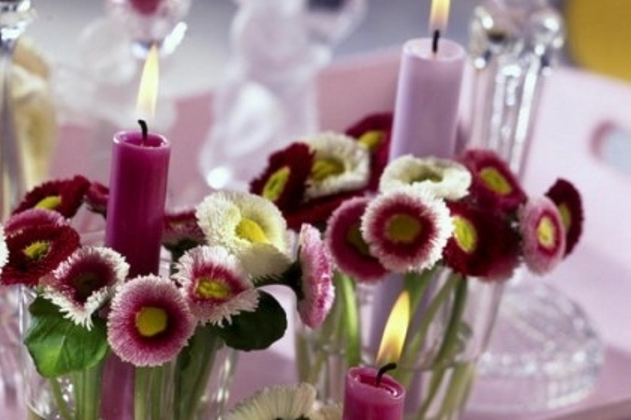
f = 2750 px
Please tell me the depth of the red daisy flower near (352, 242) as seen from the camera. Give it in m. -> 1.17 m
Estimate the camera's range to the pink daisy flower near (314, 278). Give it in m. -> 1.10 m
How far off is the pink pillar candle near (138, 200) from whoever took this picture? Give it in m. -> 1.10 m
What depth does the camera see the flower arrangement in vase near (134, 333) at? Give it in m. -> 1.06 m
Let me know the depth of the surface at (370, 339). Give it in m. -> 1.26 m
